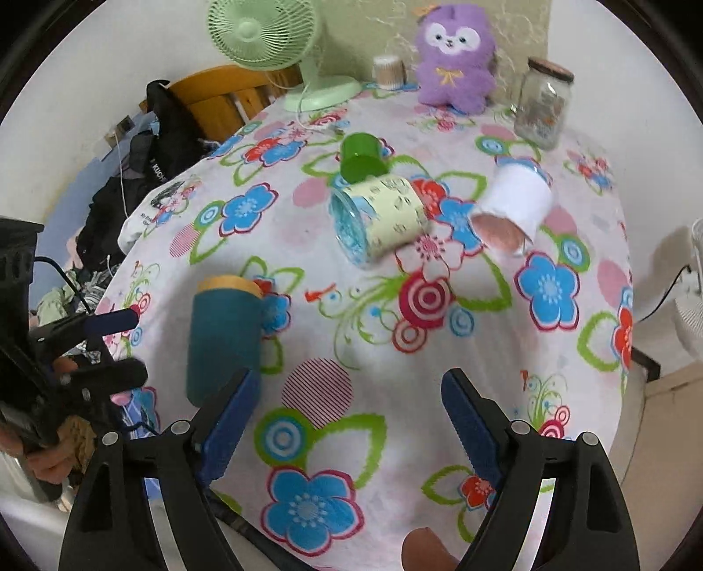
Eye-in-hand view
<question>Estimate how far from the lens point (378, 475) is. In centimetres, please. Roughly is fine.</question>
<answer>17 cm</answer>
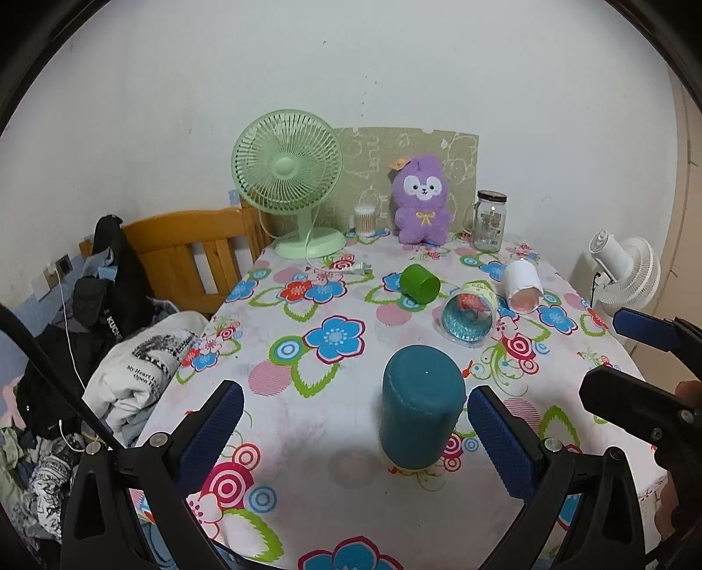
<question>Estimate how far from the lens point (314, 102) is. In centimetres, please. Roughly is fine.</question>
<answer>52 cm</answer>
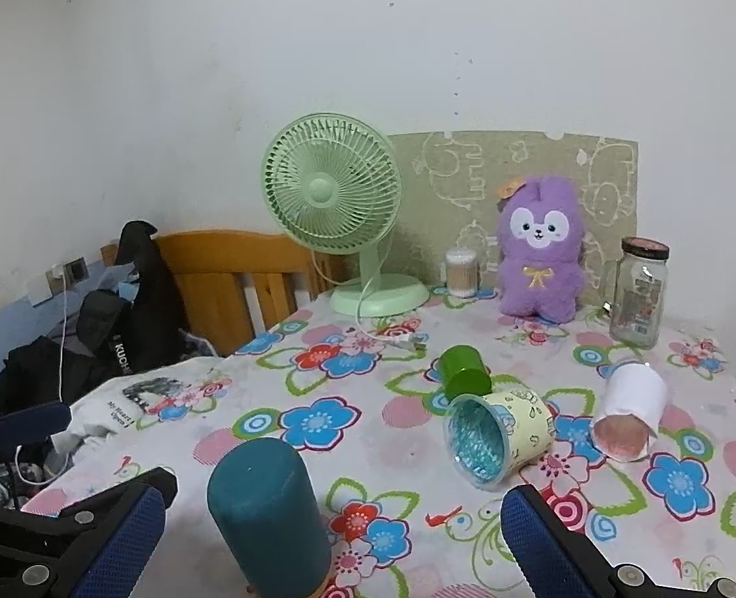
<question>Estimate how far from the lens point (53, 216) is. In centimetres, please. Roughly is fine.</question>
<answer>109 cm</answer>
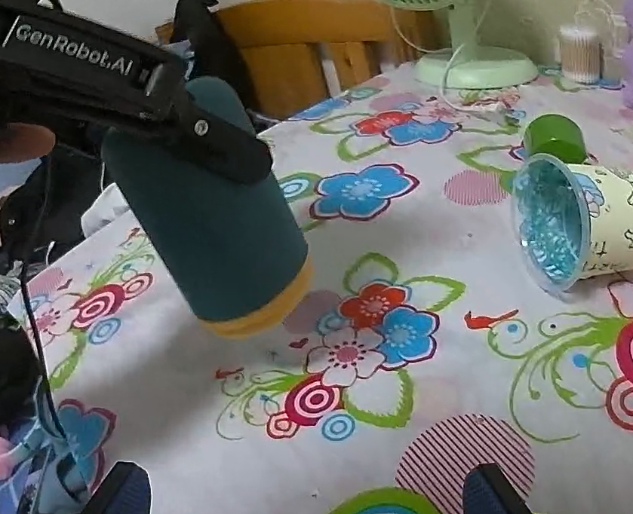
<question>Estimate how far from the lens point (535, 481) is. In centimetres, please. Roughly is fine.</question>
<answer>16 cm</answer>
